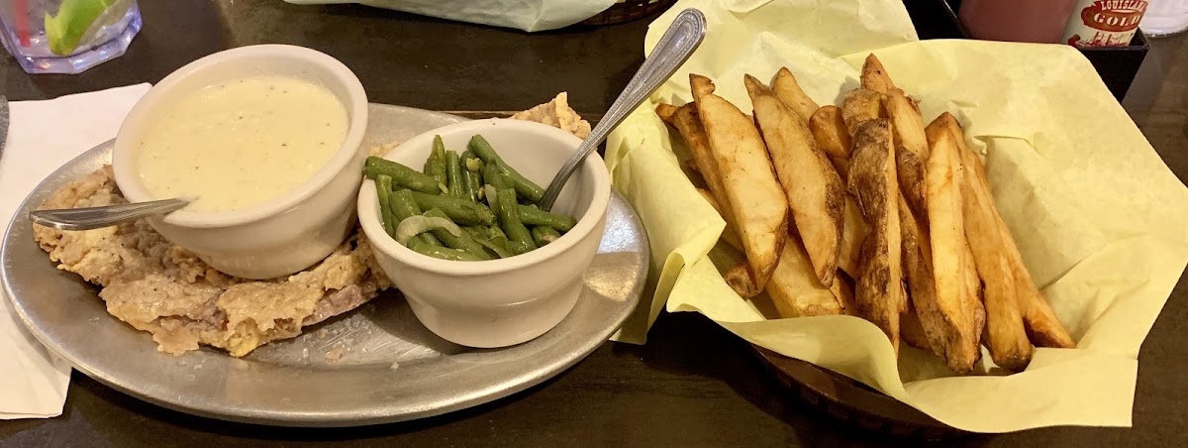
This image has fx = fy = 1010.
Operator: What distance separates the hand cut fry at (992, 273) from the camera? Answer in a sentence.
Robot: I'd say 419mm.
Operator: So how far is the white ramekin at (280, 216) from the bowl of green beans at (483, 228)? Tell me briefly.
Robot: Around 84mm, point to point.
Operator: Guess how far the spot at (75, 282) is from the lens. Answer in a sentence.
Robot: It's 449mm away.
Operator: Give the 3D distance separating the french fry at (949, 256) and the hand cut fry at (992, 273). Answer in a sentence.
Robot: My estimate is 27mm.
